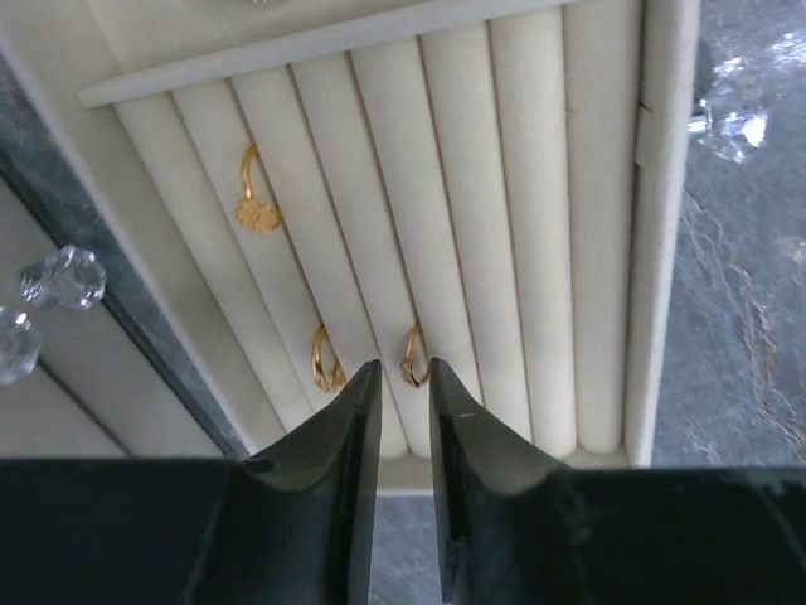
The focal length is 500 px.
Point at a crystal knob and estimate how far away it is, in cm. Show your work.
Pixel: (71, 277)
Edge pixels: (61, 304), (63, 249)
Apparent size = √((63 − 61)² + (304 − 249)²) = 55 px
Real size ≈ 1.7 cm
Depth = focal length × real size ÷ apparent size = 500 × 1.7 ÷ 55 = 15.5 cm
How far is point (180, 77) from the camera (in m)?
0.112
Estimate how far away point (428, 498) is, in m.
0.229
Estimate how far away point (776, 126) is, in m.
0.117
